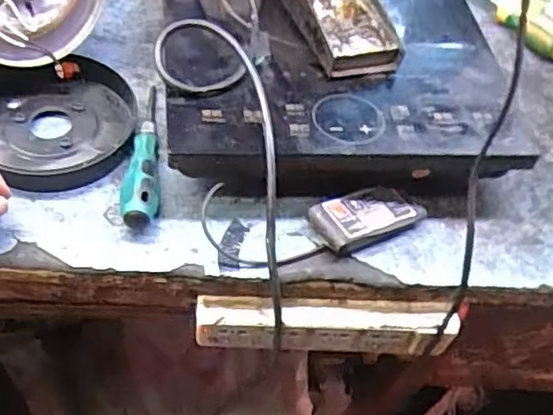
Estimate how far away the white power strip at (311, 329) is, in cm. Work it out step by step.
Edge pixels: (196, 323), (460, 329)
Actual size ≈ 22.1 cm
Apparent size = √((460 − 196)² + (329 − 323)²) = 264 px
Focal length ≈ 640 px
Depth = focal length × actual size ÷ apparent size = 640 × 22.1 ÷ 264 = 53.6 cm
